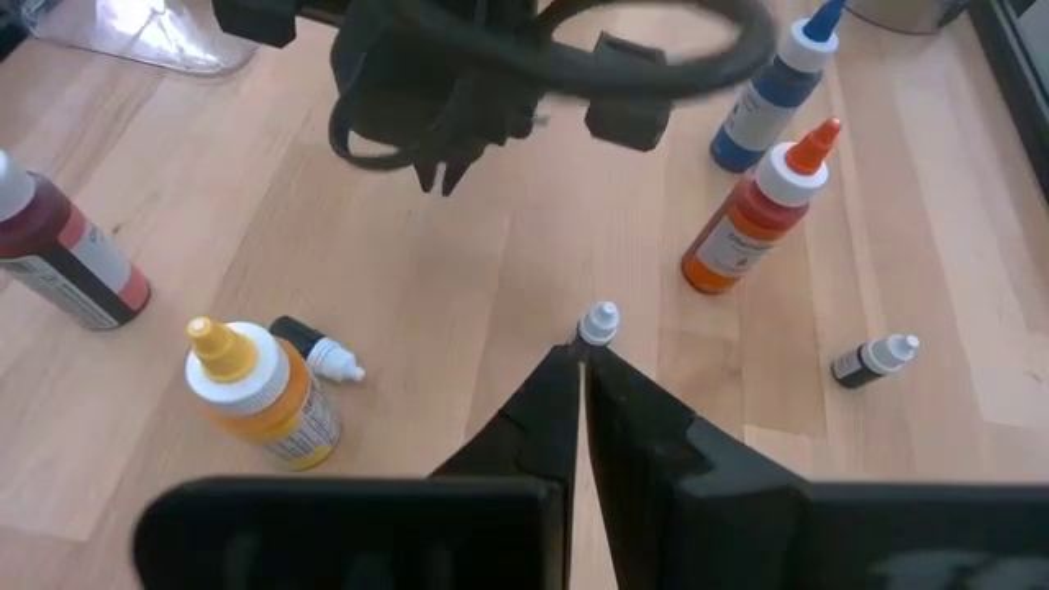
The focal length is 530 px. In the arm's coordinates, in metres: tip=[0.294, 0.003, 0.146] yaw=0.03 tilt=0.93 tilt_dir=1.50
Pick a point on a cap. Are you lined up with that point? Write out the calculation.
Cap: at (599, 325)
Where the gripper would land if lowered vertically: (499, 515)
Offset right in the image ≈ 0.041 m
Offset up in the image ≈ 0.079 m
Image right, in the arm's axes = (cos(yaw), sin(yaw)) = (cos(0.03), sin(0.03)) = (1.000, 0.030)
Image up, in the arm's axes = (-sin(yaw), cos(yaw)) = (-0.030, 1.000)
Move = offset right × image right + offset up × image up = 0.041 × (1.000, 0.030) + 0.079 × (-0.030, 1.000) = (0.039, 0.080) m
New position = tip + move = (0.294, 0.003) + (0.039, 0.080) = (0.333, 0.083) m
Length of the move = √(0.039² + 0.080²) = 0.089 m
Lined up (within 0.02 m)? 0.089 ≥ 0.02, so no
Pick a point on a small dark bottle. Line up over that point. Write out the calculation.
Small dark bottle: at (882, 354)
Where the gripper would land if lowered vertically: (499, 515)
Offset right in the image ≈ 0.189 m
Offset up in the image ≈ 0.074 m
Image right, in the arm's axes = (cos(yaw), sin(yaw)) = (cos(0.03), sin(0.03)) = (1.000, 0.030)
Image up, in the arm's axes = (-sin(yaw), cos(yaw)) = (-0.030, 1.000)
Move = offset right × image right + offset up × image up = 0.189 × (1.000, 0.030) + 0.074 × (-0.030, 1.000) = (0.187, 0.080) m
New position = tip + move = (0.294, 0.003) + (0.187, 0.080) = (0.481, 0.083) m
Length of the move = √(0.187² + 0.080²) = 0.203 m
Already lined up (within 0.02 m)? 0.203 ≥ 0.02, so no
